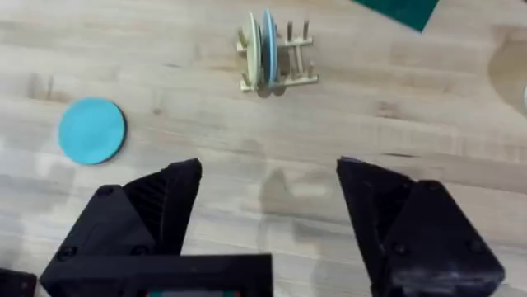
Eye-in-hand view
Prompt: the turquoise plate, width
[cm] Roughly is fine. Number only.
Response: 12

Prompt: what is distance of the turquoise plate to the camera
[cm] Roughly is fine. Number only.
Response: 51

